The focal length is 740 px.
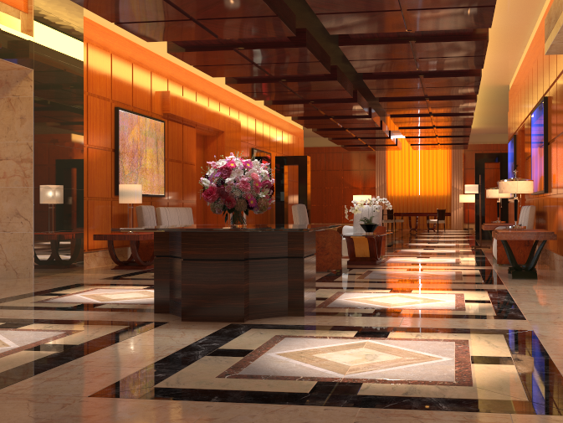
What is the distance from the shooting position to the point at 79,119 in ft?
36.7

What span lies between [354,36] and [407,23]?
1.20 metres

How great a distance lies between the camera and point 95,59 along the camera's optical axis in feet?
38.7

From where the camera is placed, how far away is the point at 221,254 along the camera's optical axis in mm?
5917

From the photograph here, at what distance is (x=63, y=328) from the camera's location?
571 cm

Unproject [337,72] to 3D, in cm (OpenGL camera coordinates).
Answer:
(105, 260, -1380)

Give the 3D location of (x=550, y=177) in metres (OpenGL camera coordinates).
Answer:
(3.94, 0.49, -10.59)

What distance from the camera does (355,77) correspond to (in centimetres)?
1833

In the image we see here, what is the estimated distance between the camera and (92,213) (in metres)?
11.7

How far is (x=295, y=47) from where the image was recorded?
11.0 meters

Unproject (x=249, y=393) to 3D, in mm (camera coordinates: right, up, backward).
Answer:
(-152, -880, -3622)

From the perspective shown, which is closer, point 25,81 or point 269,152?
point 25,81

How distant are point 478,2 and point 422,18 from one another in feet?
2.89

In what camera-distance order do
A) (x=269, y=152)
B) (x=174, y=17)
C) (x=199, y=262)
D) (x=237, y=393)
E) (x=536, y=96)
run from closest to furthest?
1. (x=237, y=393)
2. (x=199, y=262)
3. (x=174, y=17)
4. (x=536, y=96)
5. (x=269, y=152)

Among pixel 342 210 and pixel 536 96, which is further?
pixel 342 210

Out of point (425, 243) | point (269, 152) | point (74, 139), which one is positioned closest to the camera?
point (74, 139)

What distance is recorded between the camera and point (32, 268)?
10.0 meters

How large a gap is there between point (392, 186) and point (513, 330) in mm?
27957

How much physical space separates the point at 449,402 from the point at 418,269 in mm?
7585

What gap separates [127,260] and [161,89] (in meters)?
4.03

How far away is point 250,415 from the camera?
323 cm

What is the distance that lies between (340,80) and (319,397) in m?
11.2

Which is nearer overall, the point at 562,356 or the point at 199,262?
the point at 562,356
